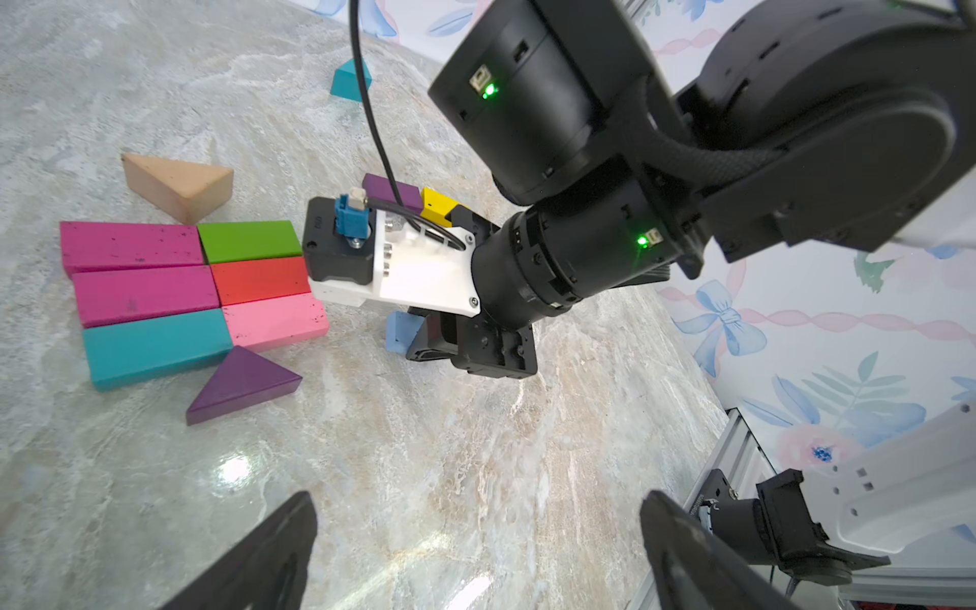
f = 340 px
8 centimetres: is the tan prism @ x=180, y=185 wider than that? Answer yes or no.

No

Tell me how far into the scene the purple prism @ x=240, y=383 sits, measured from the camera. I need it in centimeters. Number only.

19.3

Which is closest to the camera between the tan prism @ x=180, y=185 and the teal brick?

teal brick

